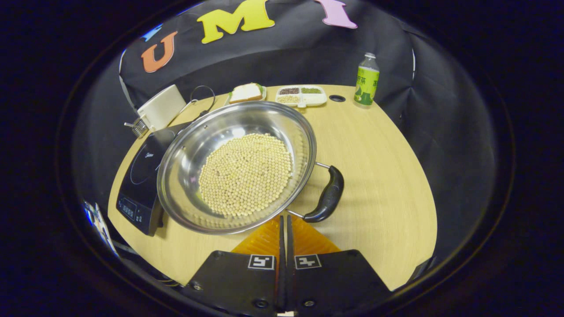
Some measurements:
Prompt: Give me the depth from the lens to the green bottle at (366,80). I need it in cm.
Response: 27.8 cm

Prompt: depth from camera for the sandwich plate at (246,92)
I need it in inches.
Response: 17.3 in

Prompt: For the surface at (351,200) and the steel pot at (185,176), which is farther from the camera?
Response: the steel pot at (185,176)

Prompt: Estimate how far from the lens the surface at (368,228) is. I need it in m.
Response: 0.169 m

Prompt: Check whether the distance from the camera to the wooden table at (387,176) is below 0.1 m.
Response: no

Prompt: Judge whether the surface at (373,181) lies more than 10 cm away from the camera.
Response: yes

